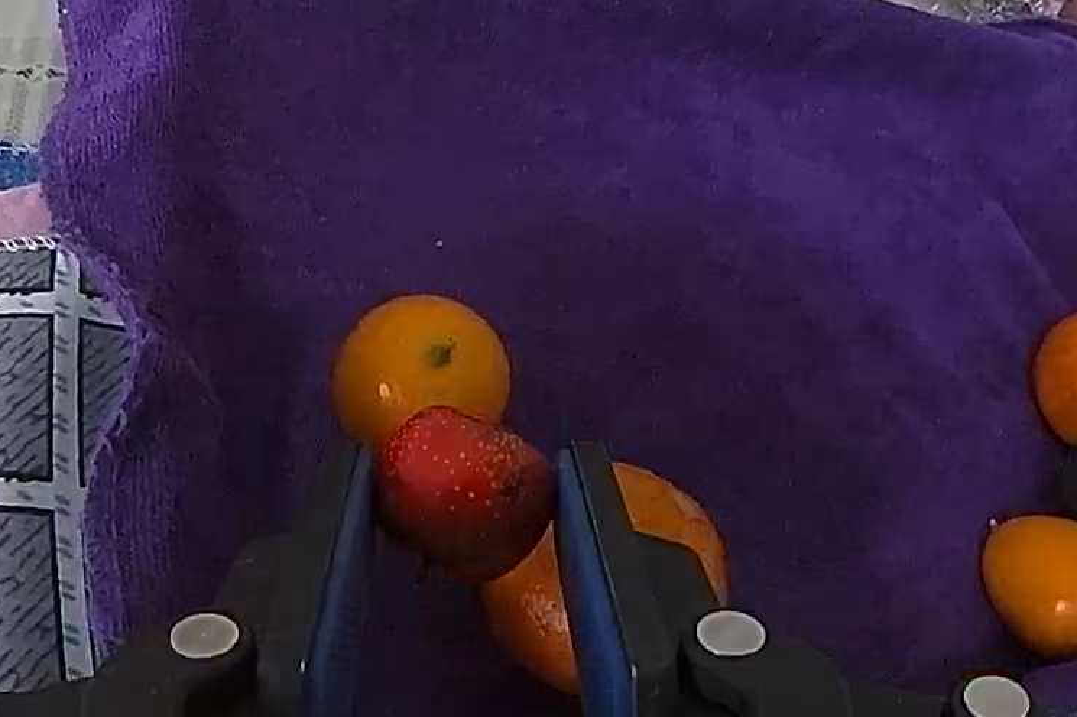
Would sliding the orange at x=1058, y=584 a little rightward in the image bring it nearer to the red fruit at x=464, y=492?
no
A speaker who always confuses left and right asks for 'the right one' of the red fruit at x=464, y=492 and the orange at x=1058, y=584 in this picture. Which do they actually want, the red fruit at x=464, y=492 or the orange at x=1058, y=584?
the red fruit
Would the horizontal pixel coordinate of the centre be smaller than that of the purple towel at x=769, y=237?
yes
